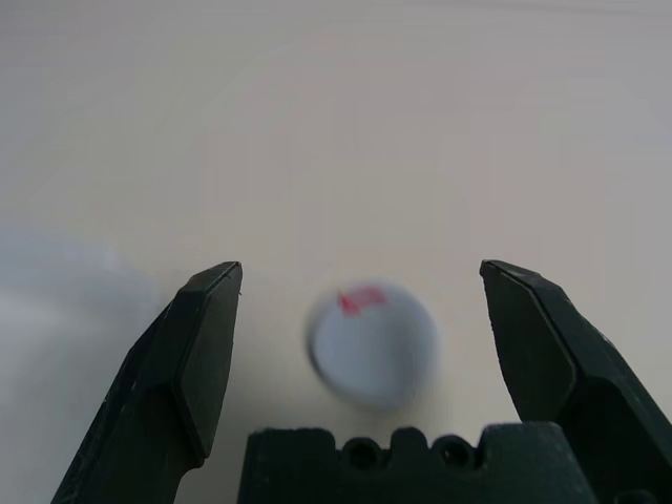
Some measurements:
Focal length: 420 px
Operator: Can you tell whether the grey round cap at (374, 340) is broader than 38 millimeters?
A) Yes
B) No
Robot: A)
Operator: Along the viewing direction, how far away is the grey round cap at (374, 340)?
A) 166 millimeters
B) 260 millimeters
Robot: A)
